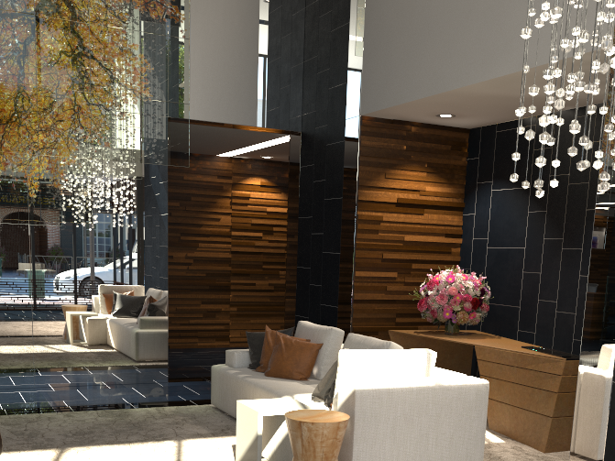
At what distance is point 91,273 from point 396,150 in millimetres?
3364

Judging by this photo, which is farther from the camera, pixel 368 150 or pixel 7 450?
pixel 368 150

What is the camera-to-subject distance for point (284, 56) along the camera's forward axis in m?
9.29

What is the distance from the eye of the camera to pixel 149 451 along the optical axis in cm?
558

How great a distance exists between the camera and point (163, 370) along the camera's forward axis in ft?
28.3

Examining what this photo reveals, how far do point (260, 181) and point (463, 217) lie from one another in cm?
440

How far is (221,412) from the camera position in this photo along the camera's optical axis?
7.05m

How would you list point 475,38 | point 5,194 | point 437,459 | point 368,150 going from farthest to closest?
point 368,150 → point 5,194 → point 475,38 → point 437,459

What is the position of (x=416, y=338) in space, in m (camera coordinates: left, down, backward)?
(-1.11, 1.08, -8.00)

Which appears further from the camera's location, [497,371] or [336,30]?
[336,30]

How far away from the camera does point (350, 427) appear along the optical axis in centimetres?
477

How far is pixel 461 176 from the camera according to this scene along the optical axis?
8.64 meters

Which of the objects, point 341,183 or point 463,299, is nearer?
point 463,299

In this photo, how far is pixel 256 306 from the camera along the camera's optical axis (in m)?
12.2

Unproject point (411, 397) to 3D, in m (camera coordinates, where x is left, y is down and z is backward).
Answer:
(-0.66, 1.04, -4.91)

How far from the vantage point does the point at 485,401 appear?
5.16m

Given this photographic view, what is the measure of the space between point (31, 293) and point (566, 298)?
5.20 m

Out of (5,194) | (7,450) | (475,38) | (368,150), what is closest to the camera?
(7,450)

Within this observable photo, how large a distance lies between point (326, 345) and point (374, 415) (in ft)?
5.86

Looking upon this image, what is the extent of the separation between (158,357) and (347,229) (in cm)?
249

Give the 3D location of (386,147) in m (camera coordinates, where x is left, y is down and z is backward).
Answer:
(-0.79, -0.80, -8.24)

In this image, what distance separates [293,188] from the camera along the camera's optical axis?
9503 millimetres

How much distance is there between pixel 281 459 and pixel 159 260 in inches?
157
